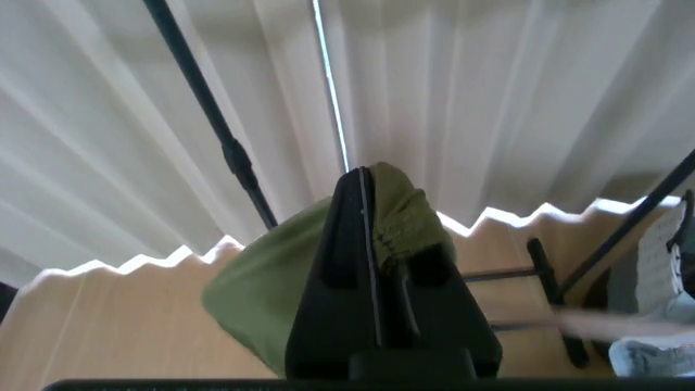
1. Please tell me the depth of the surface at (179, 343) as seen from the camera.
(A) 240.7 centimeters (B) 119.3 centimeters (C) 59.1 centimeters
B
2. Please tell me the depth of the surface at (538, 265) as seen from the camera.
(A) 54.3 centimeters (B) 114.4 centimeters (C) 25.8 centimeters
B
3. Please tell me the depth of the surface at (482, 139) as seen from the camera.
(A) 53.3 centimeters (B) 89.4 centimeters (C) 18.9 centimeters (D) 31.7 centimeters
B
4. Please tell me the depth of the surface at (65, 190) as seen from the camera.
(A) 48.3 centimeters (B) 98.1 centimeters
B
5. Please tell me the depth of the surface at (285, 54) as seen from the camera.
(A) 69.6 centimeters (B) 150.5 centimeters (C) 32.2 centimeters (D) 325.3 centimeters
A
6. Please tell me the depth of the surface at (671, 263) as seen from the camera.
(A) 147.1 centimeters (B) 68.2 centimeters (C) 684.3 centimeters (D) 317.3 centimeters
B
